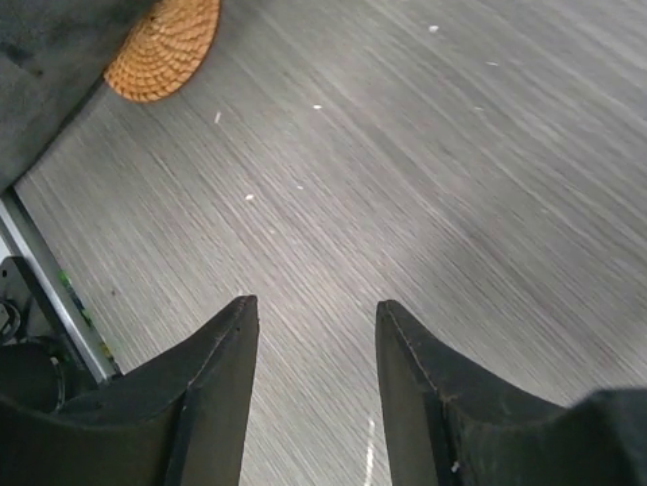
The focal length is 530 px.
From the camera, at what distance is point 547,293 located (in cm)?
23.6

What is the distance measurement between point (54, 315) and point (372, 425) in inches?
9.88

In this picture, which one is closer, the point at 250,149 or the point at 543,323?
the point at 543,323

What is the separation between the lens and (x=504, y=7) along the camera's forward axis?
9.87 inches

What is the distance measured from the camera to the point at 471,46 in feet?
0.84

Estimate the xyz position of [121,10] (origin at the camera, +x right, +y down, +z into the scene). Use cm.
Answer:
(-12.0, -13.8, 31.2)

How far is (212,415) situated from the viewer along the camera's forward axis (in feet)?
0.29

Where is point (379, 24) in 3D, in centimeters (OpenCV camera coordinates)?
(3.0, -11.5, 28.0)

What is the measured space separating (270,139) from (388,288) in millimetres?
111

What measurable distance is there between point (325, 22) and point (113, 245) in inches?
7.99

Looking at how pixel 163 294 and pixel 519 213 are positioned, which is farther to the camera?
pixel 163 294

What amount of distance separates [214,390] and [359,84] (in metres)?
0.23

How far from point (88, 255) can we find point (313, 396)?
0.20 metres

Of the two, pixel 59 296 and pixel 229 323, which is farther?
pixel 59 296

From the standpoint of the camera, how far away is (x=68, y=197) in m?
0.39

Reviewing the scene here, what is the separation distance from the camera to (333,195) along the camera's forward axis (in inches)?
11.33

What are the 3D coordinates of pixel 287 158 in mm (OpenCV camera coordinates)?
(-20, -48, 302)

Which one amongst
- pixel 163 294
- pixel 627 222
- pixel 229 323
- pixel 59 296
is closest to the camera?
pixel 229 323

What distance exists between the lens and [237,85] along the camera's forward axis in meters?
0.32

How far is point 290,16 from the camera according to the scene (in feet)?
1.00

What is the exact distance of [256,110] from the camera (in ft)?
1.03

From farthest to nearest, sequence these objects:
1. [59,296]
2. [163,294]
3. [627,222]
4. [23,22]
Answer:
[59,296] > [163,294] > [23,22] > [627,222]

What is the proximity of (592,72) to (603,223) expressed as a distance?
0.07 meters
